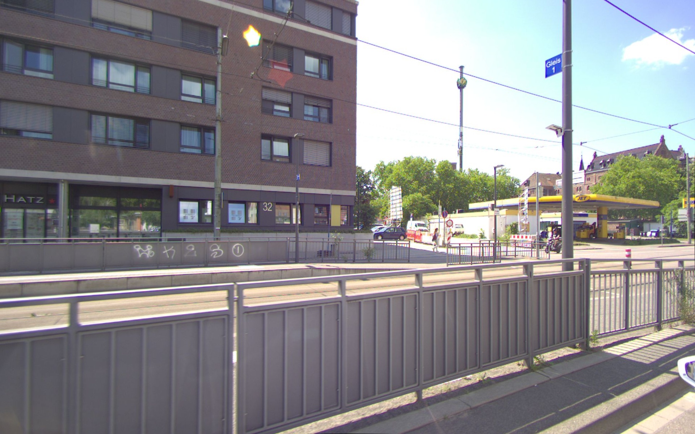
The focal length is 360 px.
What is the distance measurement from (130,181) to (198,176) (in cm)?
356

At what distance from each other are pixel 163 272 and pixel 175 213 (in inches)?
477

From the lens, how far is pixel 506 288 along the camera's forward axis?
914 centimetres

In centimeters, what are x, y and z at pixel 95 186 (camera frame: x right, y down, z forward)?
(-1433, -179, 2007)

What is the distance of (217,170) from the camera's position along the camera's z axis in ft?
59.5

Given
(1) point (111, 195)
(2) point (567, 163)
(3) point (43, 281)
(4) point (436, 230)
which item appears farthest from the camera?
(4) point (436, 230)

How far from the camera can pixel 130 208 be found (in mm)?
20894

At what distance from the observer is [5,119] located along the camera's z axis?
16862mm

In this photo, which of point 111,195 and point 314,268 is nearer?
point 314,268

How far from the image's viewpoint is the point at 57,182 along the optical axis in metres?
19.3

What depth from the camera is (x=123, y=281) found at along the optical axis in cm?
890

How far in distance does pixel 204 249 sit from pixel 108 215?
12.4 metres

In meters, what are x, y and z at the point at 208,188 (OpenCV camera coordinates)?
(-8.36, -1.79, 21.03)

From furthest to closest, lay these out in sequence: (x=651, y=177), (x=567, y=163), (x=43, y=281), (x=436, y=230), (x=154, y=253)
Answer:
(x=651, y=177), (x=436, y=230), (x=154, y=253), (x=43, y=281), (x=567, y=163)

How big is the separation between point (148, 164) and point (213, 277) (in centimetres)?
1277

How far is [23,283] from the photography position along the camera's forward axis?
26.2ft

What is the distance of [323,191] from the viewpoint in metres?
24.6

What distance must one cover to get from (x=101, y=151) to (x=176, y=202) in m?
4.26

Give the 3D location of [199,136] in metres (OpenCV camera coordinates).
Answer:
(-8.91, -4.72, 21.09)

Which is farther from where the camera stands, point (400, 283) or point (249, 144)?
point (249, 144)

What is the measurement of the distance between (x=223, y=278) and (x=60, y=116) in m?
14.8

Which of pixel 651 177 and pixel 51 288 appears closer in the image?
pixel 51 288

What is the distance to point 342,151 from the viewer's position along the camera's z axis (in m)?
25.3
